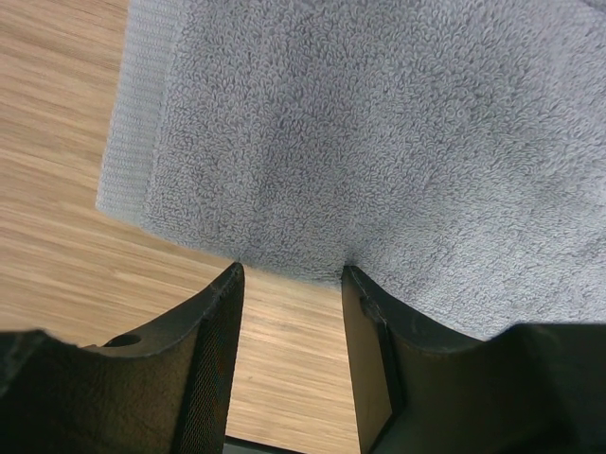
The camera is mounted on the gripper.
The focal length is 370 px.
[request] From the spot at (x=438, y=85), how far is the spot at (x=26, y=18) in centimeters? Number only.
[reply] 12.6
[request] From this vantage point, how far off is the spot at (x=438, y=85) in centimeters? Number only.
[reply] 11.3
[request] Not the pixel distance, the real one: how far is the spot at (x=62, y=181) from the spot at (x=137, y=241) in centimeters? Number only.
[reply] 3.6
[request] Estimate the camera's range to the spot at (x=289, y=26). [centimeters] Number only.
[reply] 10.7
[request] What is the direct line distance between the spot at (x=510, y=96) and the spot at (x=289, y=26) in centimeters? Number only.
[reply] 7.0
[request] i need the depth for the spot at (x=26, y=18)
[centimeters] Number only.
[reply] 11.1
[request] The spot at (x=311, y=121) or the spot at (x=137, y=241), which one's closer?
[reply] spot at (x=311, y=121)
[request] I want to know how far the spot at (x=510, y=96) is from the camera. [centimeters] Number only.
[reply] 11.2
